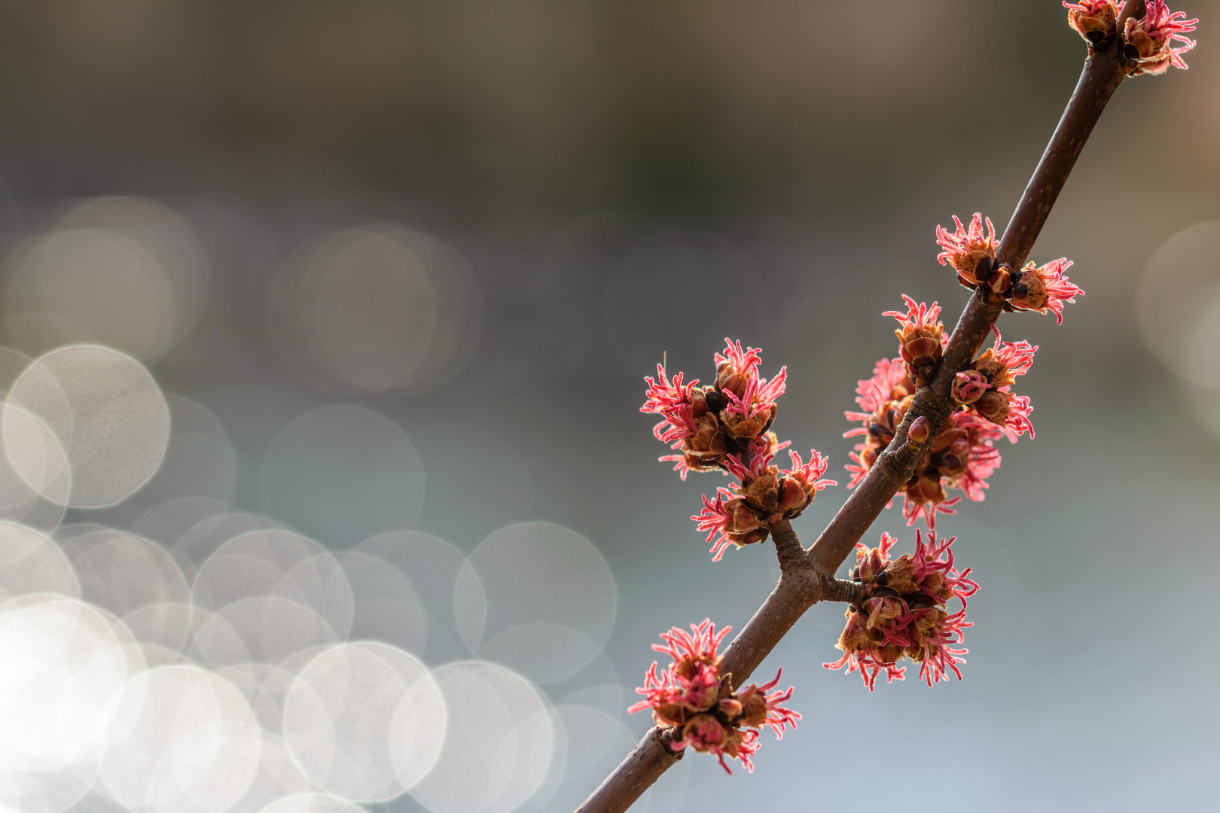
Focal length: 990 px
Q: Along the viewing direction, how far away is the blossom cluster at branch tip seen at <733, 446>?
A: It's 8.4 cm away.
